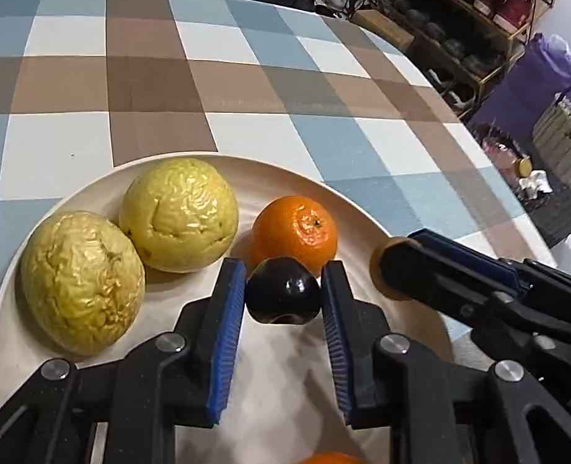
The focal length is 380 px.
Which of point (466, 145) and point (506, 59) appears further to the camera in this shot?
point (506, 59)

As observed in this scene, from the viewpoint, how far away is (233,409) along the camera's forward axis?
0.165 meters

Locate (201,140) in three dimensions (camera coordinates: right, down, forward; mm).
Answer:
(-59, -63, 256)

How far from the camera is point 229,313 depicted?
0.095 meters

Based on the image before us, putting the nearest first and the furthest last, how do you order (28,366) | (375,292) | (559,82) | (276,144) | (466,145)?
(28,366) → (375,292) → (276,144) → (466,145) → (559,82)

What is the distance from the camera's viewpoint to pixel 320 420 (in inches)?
6.90

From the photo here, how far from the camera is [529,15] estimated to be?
116.3cm

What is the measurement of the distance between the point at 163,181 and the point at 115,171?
0.139ft

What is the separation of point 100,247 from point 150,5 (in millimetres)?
328

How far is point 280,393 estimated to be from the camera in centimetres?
17.7

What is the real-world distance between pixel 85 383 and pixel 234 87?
0.281 metres

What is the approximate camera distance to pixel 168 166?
0.531ft

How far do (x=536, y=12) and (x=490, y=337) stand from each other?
1.752 m

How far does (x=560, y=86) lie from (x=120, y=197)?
4.891ft

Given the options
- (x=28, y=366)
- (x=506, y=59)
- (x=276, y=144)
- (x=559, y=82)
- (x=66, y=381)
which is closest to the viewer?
(x=66, y=381)

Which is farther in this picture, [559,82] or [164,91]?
[559,82]

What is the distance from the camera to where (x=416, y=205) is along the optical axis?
30.7cm

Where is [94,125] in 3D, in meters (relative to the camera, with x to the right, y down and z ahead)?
(-0.128, -0.068, 0.224)

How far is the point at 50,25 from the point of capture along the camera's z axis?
25.9cm

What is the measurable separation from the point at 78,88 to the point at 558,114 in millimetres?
1228

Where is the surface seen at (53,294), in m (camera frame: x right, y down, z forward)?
(-0.083, 0.026, 0.118)

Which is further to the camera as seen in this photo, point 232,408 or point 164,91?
point 164,91

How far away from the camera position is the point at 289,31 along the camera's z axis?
0.409 m
